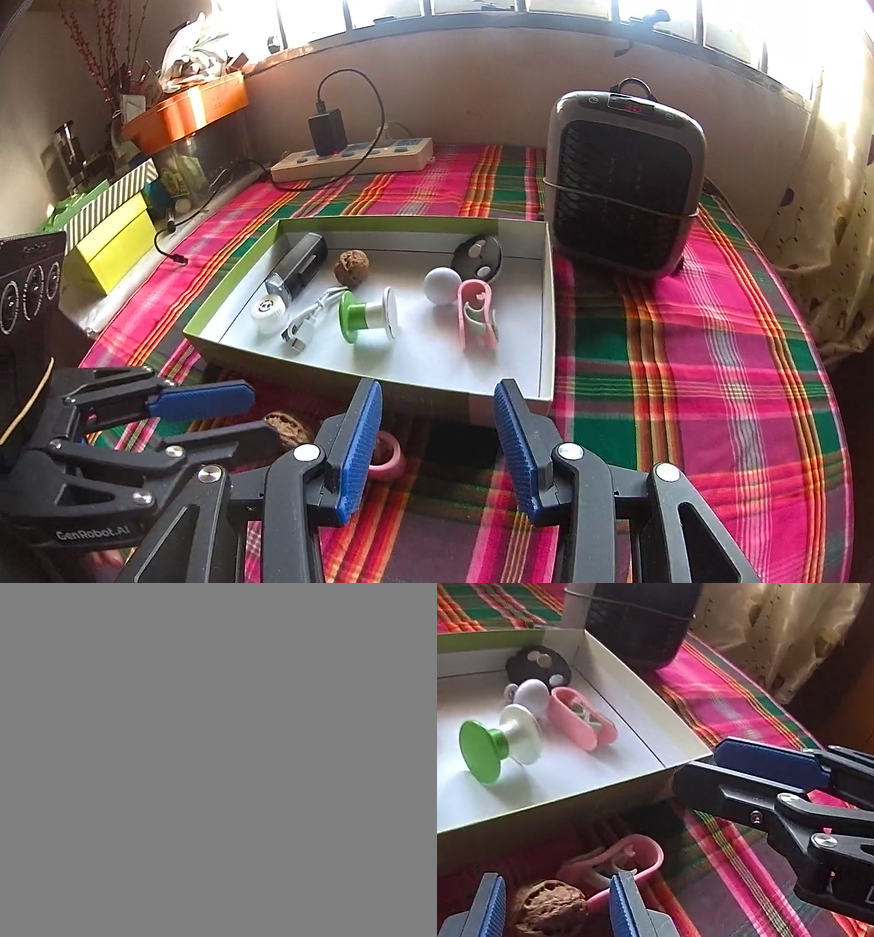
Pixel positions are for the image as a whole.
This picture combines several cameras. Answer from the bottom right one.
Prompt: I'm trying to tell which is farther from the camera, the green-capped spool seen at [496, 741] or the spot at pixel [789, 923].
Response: The spot at pixel [789, 923]

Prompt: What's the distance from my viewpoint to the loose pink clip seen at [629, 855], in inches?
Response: Approximately 6.4 in

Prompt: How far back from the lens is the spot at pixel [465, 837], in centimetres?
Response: Approximately 11.6 cm

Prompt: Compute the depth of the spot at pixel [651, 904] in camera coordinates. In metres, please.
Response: Approximately 0.167 m

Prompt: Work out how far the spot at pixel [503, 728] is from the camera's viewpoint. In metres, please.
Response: Approximately 0.169 m

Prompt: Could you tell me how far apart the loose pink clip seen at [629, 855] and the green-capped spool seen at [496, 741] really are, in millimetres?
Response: Approximately 82 mm

